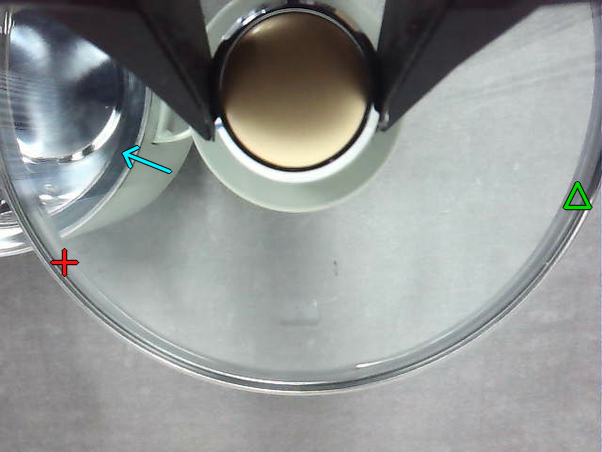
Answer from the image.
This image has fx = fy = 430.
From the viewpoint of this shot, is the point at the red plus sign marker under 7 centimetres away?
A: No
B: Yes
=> A
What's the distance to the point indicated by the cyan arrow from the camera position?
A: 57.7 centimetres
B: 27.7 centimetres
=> B
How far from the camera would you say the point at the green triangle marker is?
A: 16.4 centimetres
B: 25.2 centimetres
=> A
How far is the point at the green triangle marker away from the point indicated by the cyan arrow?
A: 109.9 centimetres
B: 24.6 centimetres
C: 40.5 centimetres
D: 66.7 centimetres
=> B
